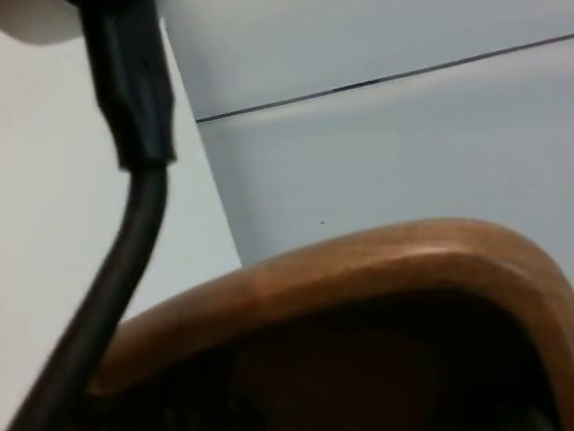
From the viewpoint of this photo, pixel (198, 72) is 62.7 cm away.
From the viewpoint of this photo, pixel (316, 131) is 59.2 cm away.
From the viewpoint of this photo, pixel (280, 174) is 62.6 cm away.
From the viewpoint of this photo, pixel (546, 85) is 49.2 cm away.
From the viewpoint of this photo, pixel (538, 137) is 50.7 cm away.
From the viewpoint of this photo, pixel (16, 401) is 43.2 cm away.
